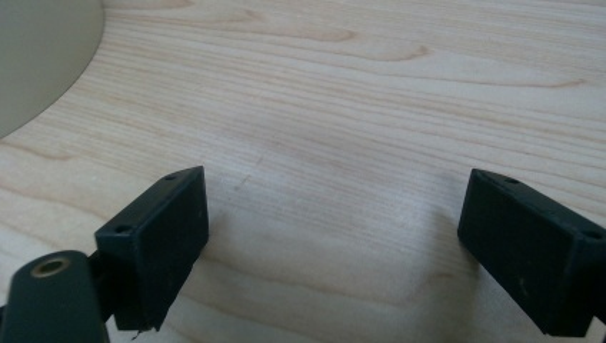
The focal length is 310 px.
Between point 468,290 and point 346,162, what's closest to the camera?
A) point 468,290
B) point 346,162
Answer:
A)
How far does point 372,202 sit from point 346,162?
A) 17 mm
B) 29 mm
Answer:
A)
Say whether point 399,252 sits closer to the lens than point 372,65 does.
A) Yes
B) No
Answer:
A)
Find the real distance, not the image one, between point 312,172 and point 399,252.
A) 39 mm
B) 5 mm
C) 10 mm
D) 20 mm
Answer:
A)
